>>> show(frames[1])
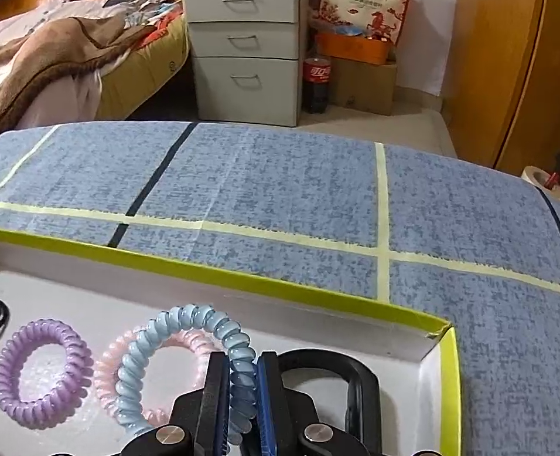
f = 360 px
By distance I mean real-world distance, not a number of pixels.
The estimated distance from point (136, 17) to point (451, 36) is 129.2 centimeters.
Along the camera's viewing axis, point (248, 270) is 18.7 centimeters out.
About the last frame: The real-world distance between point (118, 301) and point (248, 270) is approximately 7.0 centimeters.
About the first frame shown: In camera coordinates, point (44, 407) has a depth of 11.7 centimeters.
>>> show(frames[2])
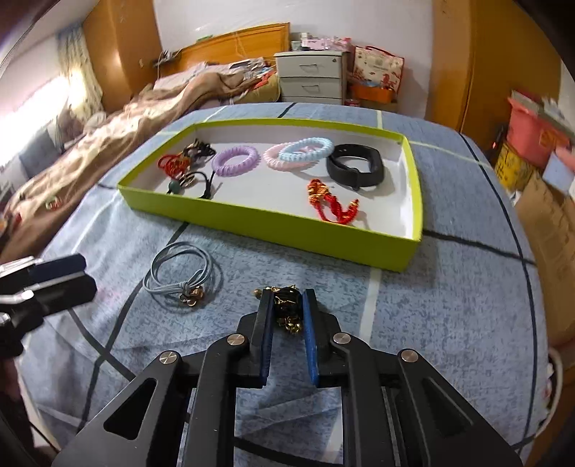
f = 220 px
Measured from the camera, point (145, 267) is 15.2 centimeters away.
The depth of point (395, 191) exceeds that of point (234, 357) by 10.9 centimeters.
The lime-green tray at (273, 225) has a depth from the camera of 13.6 centimeters.
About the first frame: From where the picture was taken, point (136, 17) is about 111.8 centimeters away.
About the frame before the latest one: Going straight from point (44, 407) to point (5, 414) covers 2.8 centimeters.
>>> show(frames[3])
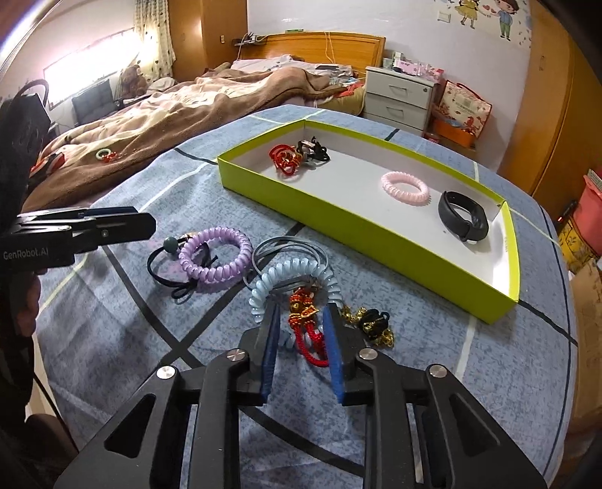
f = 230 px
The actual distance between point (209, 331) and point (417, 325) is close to 12.9 centimeters.
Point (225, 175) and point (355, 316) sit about 17.2 centimeters from each other.
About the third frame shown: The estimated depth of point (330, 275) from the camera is 13.5 centimeters.
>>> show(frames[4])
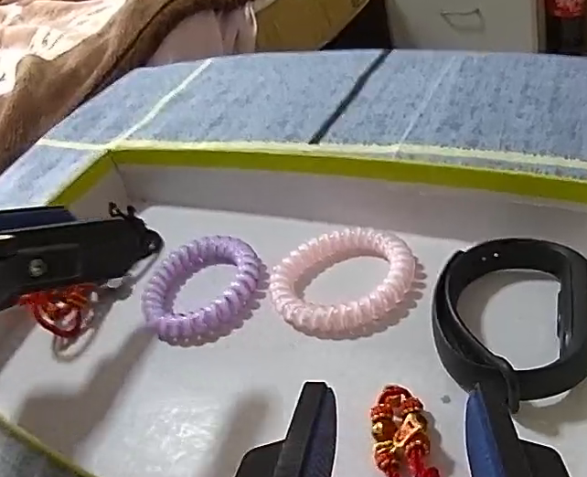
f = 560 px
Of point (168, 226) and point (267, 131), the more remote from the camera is point (267, 131).
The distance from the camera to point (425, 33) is 133.6 centimeters.
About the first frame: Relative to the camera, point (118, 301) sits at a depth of 16.7 centimeters.
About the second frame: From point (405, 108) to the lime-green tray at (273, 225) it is 180.9 centimeters.
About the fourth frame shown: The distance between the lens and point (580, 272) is 16.6 centimeters.
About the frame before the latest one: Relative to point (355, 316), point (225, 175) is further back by 7.7 centimeters.
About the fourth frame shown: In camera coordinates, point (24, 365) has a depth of 23.3 centimeters.
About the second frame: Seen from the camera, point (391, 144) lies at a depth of 20.0 centimeters.
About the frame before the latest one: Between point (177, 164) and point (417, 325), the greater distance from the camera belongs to point (177, 164).
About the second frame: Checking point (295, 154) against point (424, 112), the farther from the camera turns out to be point (424, 112).
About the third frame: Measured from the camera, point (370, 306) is 14.1 centimeters away.
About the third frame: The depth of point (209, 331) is 12.5 centimeters.
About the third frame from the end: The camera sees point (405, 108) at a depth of 130.4 centimeters.
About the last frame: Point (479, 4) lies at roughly 121.6 centimeters from the camera.
